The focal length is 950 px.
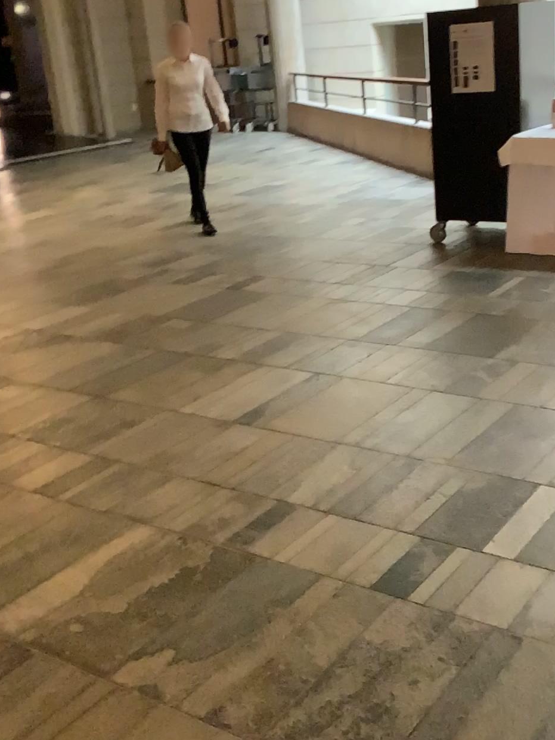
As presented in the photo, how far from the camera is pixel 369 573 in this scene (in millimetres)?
2691

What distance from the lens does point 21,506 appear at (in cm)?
335

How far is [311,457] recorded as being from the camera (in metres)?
3.45

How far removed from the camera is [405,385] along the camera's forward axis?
4013mm

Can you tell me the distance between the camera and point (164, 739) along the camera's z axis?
7.06ft

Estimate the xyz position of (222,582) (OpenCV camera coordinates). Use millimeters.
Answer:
(-154, 595, 2733)

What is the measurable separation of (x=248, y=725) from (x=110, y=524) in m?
1.13

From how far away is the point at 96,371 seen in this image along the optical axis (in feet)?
15.2

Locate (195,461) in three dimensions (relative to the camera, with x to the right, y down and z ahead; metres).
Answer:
(-0.30, 0.33, 3.53)

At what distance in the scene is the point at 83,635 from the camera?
256 cm

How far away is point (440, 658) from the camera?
2296 millimetres

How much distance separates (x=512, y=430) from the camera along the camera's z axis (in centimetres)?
348

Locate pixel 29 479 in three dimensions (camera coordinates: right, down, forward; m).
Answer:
(-0.89, 0.39, 3.55)
